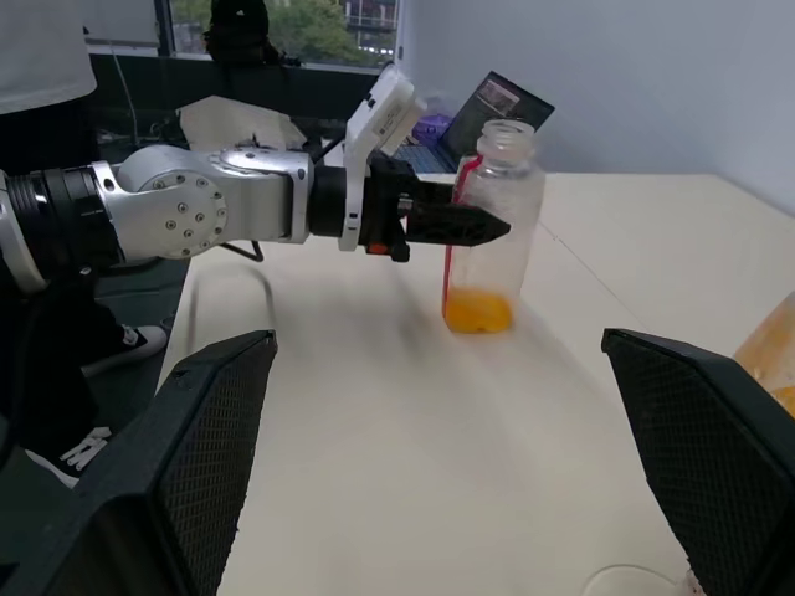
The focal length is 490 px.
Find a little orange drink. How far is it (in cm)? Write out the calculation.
Position in the image: (478, 311)
Opposite edges: (475, 331), (510, 120)
Size in the image = sqrt((510 - 475)^2 + (331 - 120)^2) = 214 px
True size ≈ 16.1 cm
Distance = focal length * true size / size in the image = 490 * 16.1 / 214 = 36.9 cm
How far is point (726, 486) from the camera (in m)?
0.066
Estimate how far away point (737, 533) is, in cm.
6.4
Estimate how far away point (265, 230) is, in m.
0.335
